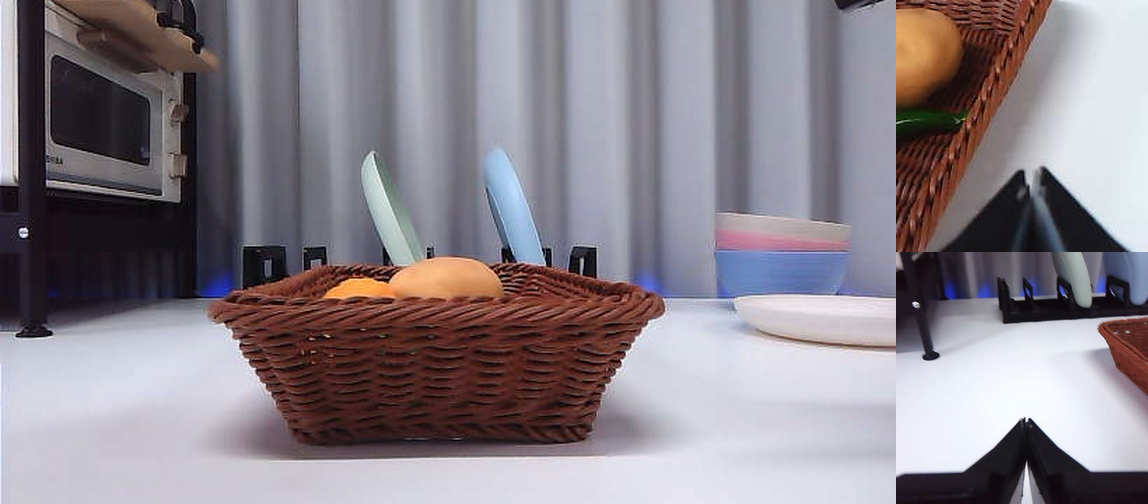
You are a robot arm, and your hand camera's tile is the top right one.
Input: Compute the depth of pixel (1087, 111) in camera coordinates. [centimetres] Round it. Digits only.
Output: 40
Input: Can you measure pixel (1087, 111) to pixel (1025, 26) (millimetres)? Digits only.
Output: 77
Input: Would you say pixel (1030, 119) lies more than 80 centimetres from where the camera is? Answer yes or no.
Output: no
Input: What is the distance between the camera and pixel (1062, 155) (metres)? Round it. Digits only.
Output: 0.38
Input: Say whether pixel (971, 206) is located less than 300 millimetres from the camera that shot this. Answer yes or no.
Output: no
